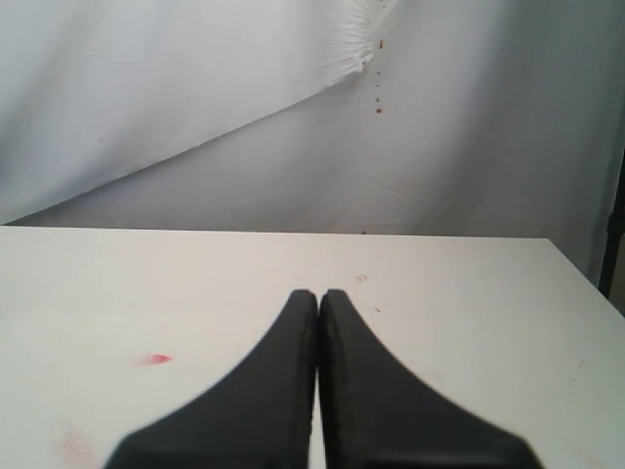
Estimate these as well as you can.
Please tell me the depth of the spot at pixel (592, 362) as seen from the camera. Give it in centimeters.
45.6 cm
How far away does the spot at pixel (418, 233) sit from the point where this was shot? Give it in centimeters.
102.0 cm
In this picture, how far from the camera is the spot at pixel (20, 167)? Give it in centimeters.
94.8 cm
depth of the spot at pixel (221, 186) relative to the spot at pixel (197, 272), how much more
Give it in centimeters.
37.4 cm
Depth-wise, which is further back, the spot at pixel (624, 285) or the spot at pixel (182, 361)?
the spot at pixel (624, 285)
